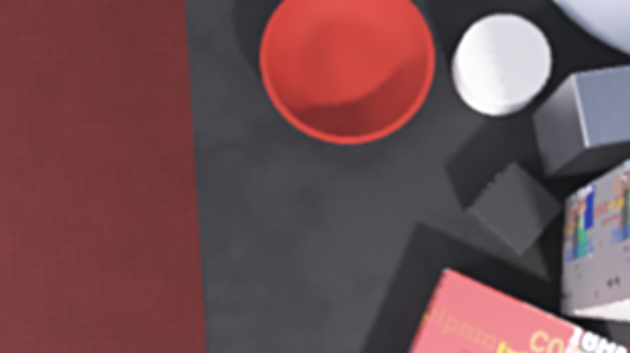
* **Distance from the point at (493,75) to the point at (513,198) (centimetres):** 6.4 cm
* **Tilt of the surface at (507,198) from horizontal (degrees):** 0 degrees
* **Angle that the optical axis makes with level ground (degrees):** 82 degrees
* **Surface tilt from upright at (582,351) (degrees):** 90 degrees
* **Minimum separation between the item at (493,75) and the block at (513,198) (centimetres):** 2.8 cm
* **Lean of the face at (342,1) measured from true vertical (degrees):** 48 degrees
